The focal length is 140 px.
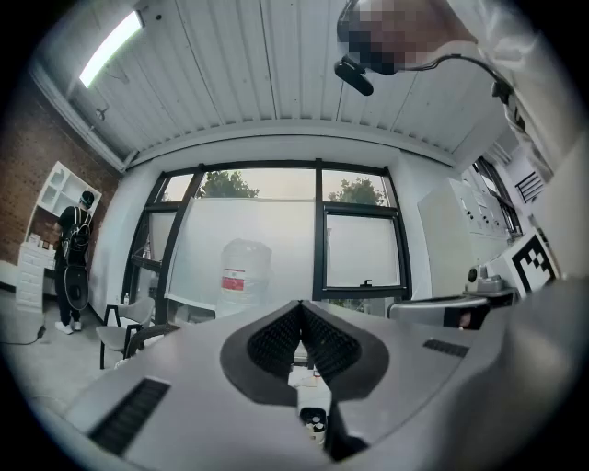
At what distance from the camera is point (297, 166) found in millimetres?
1575

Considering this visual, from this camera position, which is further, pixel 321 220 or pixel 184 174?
pixel 184 174

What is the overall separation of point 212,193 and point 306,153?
1244 millimetres

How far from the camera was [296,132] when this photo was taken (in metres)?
1.297

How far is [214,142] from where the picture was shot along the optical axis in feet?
4.539

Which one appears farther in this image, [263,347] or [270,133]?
[270,133]

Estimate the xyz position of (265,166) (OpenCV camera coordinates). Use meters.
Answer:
(-0.392, -0.854, 1.586)

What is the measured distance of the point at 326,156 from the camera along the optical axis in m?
1.517

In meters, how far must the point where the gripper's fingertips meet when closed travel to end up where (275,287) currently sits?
1.163

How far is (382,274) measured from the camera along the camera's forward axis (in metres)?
1.176

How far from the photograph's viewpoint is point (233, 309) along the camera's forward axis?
57.0 centimetres

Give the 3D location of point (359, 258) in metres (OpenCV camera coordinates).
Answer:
(0.580, 0.216, 1.226)

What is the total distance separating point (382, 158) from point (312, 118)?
3.154 feet

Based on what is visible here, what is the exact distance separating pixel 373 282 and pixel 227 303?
3.893 feet

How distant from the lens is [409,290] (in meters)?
1.060

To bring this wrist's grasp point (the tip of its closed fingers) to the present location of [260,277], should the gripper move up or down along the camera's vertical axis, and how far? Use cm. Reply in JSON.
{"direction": "down", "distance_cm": 15.6}

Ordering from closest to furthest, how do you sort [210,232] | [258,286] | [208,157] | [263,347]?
[263,347], [258,286], [210,232], [208,157]

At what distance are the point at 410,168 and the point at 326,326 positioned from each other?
1.856 meters

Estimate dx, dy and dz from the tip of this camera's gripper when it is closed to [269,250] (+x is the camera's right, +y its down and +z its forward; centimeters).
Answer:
(-15.9, 3.1, 62.4)

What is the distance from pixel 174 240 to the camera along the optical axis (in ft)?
4.191

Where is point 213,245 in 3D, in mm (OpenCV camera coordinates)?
(-866, 105, 1315)

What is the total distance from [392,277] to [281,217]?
125.6cm

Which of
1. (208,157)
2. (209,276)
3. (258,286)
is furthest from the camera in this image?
(208,157)

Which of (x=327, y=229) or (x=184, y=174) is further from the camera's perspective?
(x=184, y=174)

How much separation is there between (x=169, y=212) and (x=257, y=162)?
1398 millimetres

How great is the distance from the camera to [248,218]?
1397 millimetres

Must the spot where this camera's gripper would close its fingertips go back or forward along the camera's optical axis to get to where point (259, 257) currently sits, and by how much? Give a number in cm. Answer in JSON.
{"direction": "forward", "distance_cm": 56.2}
